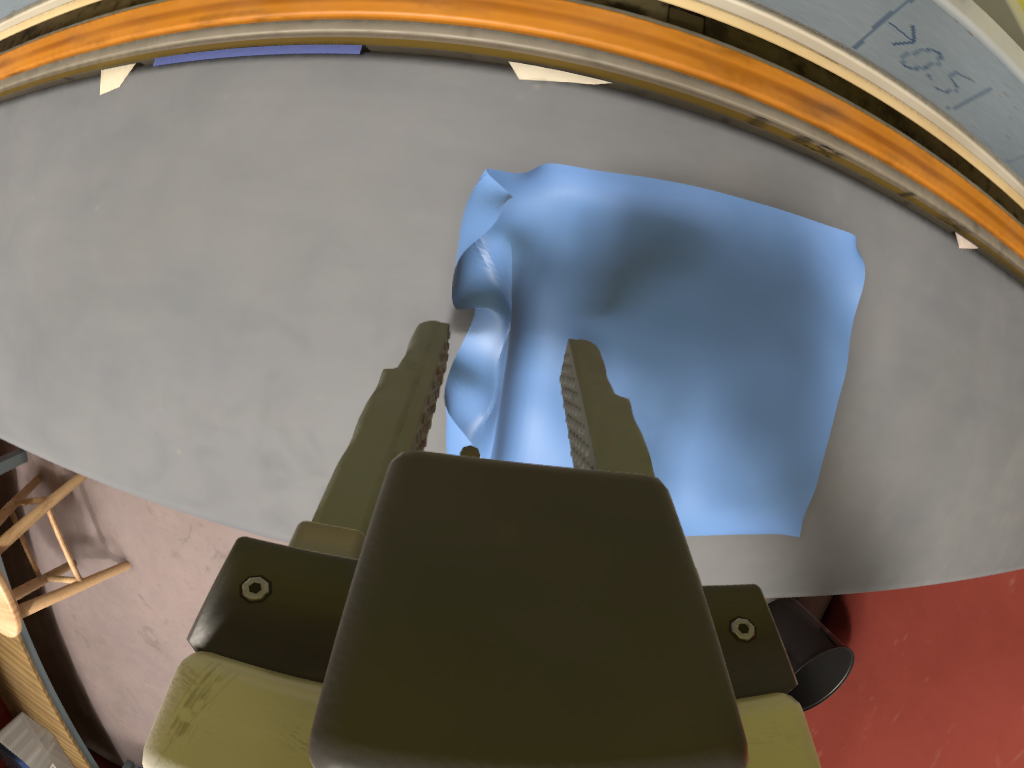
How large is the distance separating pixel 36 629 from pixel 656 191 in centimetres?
254.4

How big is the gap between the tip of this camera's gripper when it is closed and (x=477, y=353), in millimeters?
29

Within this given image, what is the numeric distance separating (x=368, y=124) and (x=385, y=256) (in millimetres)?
58

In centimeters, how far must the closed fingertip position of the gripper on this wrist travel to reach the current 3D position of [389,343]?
5.5

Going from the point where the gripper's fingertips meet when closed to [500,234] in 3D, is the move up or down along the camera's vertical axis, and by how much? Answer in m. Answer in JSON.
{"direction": "up", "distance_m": 0.046}

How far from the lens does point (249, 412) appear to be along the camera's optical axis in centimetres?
19.7

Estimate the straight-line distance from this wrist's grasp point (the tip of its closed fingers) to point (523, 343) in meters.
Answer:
0.025

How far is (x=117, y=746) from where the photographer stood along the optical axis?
1.265 metres

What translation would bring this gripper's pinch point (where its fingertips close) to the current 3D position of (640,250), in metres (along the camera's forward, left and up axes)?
(0.020, -0.055, 0.044)

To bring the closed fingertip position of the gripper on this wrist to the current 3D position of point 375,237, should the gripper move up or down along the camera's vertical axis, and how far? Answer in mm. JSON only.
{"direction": "up", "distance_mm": 48}

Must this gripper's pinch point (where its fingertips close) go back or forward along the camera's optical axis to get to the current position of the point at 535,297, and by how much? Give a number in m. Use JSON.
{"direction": "forward", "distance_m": 0.019}

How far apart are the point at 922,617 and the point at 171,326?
57.24 inches

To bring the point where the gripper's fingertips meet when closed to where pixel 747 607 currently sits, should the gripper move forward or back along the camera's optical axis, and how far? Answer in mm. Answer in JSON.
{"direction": "back", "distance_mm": 108}

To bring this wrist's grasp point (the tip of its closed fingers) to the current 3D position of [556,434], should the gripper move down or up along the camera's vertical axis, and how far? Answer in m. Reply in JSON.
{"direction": "down", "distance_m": 0.033}

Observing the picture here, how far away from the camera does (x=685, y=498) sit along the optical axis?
0.691 ft

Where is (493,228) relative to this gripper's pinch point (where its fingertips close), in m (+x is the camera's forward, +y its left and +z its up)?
(0.013, 0.005, 0.049)

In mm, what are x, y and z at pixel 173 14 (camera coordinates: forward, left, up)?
(138, 161, 175)

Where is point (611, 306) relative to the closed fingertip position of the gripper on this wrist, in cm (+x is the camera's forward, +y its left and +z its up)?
(2.5, -4.3, 2.1)

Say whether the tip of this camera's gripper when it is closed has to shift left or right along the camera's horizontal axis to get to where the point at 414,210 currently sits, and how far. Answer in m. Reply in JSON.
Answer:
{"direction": "left", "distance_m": 0.037}

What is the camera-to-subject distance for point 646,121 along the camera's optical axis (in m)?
0.178
